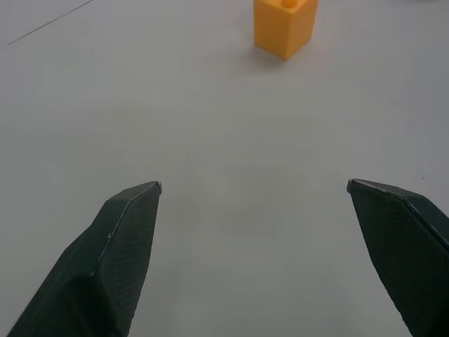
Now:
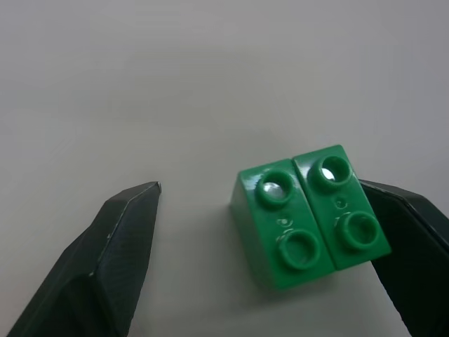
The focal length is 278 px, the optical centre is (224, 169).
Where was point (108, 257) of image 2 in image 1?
on the gripper
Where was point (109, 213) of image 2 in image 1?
on the gripper
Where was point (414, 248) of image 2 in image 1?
on the gripper
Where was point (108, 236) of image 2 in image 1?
on the gripper
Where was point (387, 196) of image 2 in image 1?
on the gripper
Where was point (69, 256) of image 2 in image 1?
on the gripper
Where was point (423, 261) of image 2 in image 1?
on the gripper
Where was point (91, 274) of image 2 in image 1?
on the gripper
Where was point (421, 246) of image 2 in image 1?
on the gripper
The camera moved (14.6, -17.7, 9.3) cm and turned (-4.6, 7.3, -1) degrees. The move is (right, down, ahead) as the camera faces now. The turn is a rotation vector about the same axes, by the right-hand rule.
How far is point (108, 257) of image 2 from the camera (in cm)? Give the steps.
Same point in image 1: it moves with the camera, so can't triangulate
Estimated depth ≈ 6.1 cm
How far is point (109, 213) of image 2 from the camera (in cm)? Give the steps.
Same point in image 1: it moves with the camera, so can't triangulate
Estimated depth ≈ 6.9 cm
